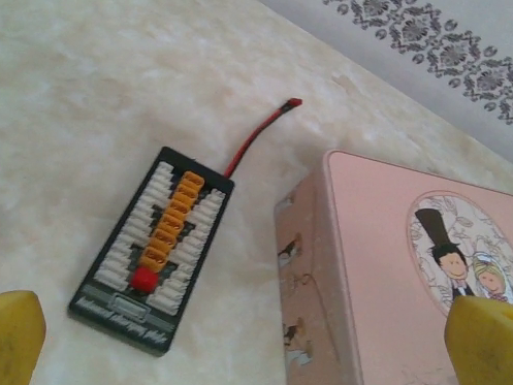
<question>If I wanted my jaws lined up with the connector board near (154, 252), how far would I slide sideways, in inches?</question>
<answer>left: 2.6 in</answer>
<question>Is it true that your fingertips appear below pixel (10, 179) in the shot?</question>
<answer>yes</answer>
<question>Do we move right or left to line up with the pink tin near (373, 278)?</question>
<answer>right</answer>
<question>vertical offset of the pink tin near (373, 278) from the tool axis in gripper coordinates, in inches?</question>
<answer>down: 4.2 in</answer>
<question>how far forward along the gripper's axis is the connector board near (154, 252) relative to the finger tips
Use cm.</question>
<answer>14.9 cm</answer>
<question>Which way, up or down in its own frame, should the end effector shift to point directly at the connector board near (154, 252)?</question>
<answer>down</answer>
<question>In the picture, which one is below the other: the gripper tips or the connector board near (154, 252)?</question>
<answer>the gripper tips</answer>
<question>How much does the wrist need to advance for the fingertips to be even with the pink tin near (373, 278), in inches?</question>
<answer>5.1 in</answer>
